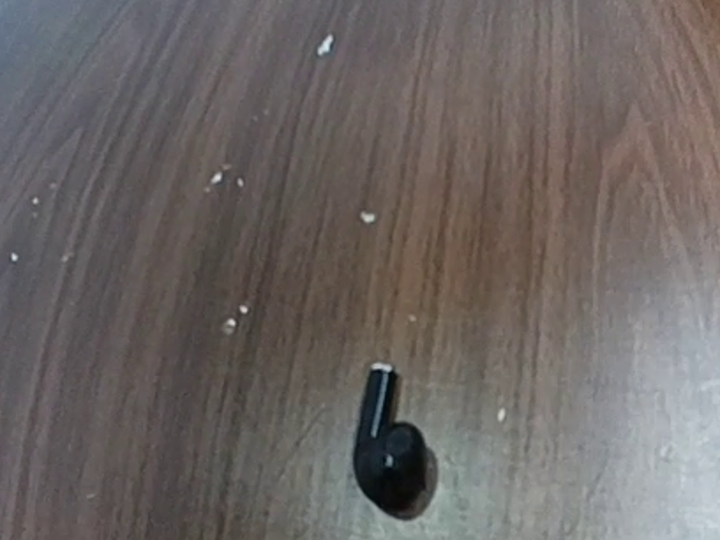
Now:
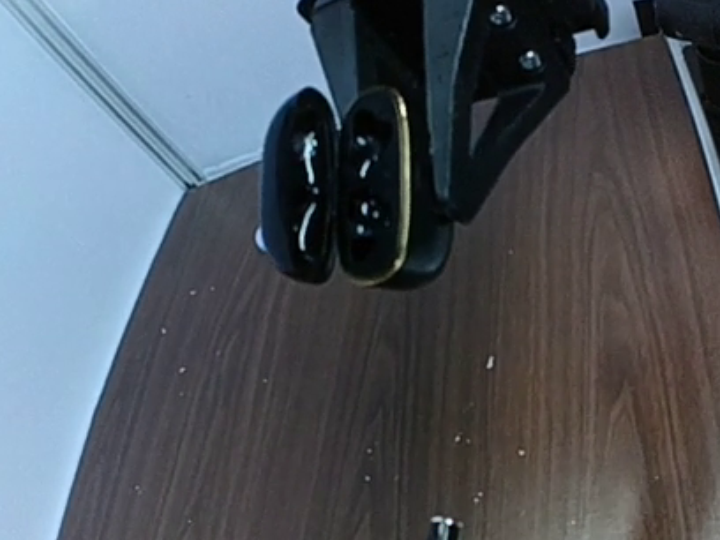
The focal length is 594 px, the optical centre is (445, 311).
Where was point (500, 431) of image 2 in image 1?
[323, 167]
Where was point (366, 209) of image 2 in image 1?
moved
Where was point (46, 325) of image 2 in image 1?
out of view
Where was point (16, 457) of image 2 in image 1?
out of view
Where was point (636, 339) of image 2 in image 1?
[650, 46]
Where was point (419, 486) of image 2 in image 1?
[111, 278]
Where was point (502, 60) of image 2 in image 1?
moved
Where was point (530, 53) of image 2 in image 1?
moved
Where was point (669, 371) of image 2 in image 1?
out of view
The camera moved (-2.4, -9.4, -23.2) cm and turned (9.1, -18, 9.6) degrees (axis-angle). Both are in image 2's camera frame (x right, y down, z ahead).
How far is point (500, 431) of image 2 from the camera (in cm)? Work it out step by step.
Match in image 1: (323, 167)
Lens distortion: small
Corrected for the turn = (323, 167) rotated by (-9.1, 18, -9.6) degrees = (498, 272)
Disparity in y = 272 − 431 = -159 px
Pixels from centre = 272 − 311 = -39 px
Depth = (focal length × move down − pixels from centre × move ahead) / disparity = (594 × (-9.4) − (-39) × (-23.2)) / (-159) = (-5583.6 − 904.8) / (-159) = -6488.4 / (-159) = 40.8 cm
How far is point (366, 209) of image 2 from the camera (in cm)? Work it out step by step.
Match in image 1: it moved, so can't triangulate
Depth by eye ≈ 15.1 cm
